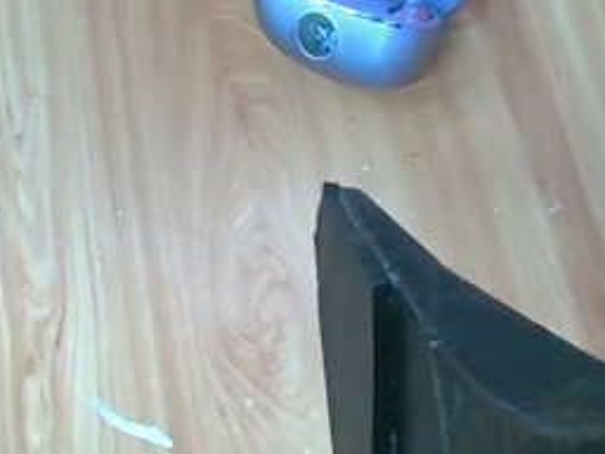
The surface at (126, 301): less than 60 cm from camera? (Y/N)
Y

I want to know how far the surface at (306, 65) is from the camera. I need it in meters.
0.333 m

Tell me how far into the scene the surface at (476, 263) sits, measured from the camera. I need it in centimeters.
32.2 cm

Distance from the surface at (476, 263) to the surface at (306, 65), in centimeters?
8.2 cm

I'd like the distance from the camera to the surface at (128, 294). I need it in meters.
0.357 m

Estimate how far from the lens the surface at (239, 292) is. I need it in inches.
13.6 in

